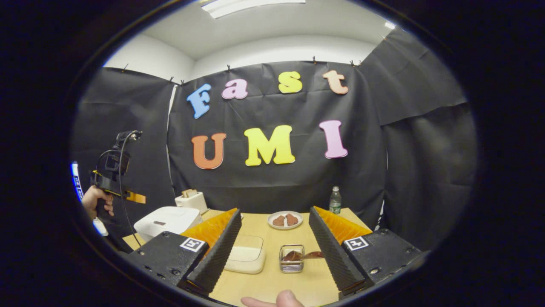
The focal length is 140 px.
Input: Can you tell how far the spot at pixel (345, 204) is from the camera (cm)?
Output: 88.0 centimetres
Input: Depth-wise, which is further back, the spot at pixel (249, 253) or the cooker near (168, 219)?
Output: the spot at pixel (249, 253)
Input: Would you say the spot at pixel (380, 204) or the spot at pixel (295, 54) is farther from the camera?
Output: the spot at pixel (295, 54)
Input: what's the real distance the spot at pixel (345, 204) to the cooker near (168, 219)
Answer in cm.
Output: 109.5 centimetres
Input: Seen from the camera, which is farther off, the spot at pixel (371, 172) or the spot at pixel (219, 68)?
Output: the spot at pixel (219, 68)
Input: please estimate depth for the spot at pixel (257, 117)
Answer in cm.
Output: 101.0 centimetres
